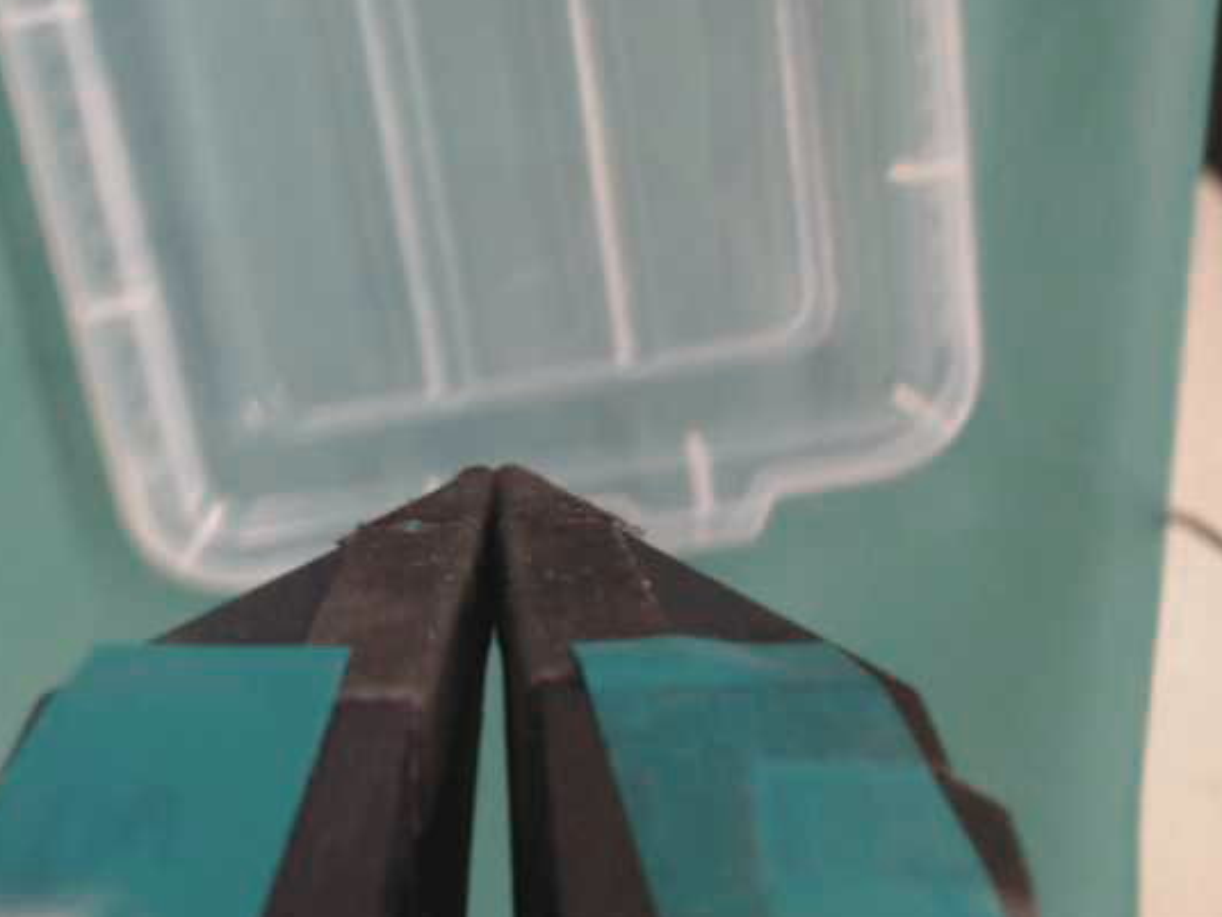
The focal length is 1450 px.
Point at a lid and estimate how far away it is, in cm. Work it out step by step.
Pixel: (416, 195)
Edge pixels: (53, 251), (968, 196)
Size in pixels = sqrt((968 - 53)^2 + (251 - 196)^2) = 917 px
Real size ≈ 20.6 cm
Depth = focal length * real size / size in pixels = 1450 * 20.6 / 917 = 32.6 cm
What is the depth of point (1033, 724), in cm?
37.7
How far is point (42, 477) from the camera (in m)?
0.330
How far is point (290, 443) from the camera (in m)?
0.334
